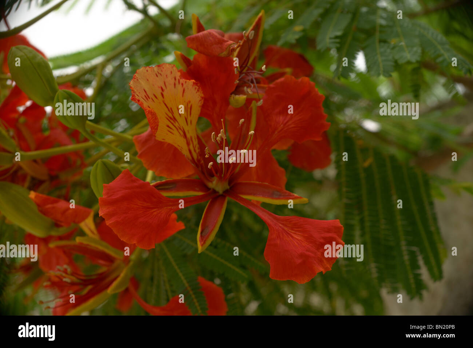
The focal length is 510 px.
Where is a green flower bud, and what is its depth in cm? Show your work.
Location: (32, 74)
Edges: (14, 47), (52, 103)
Size in pixels = sqrt((52 - 14)^2 + (103 - 47)^2) = 68 px
Actual size ≈ 3.4 cm
Depth = focal length * actual size / size in pixels = 510 * 3.4 / 68 = 25.5 cm
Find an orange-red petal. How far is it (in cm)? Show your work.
Location: (296, 242)
Edges: (225, 193), (332, 264)
Size in pixels = sqrt((332 - 225)^2 + (264 - 193)^2) = 128 px
Actual size ≈ 5.7 cm
Depth = focal length * actual size / size in pixels = 510 * 5.7 / 128 = 22.7 cm
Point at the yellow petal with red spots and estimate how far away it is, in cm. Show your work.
Location: (170, 107)
Edges: (148, 67), (203, 167)
Size in pixels = sqrt((203 - 148)^2 + (167 - 67)^2) = 114 px
Actual size ≈ 5.2 cm
Depth = focal length * actual size / size in pixels = 510 * 5.2 / 114 = 23.3 cm
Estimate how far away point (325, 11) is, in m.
0.336
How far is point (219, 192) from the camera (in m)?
0.245
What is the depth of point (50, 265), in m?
0.301
